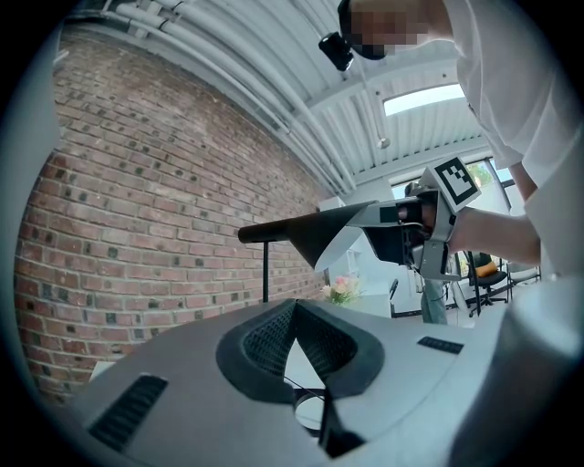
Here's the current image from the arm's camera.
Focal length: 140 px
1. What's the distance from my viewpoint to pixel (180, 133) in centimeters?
54.0 cm
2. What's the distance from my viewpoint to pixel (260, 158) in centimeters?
109.3 cm
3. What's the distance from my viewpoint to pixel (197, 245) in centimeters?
56.4 cm
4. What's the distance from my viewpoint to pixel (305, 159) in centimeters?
183.5 cm
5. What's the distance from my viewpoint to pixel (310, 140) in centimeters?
145.2 cm
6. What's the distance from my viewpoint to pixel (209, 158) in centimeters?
68.9 cm
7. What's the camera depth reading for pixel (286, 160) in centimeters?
146.6 cm
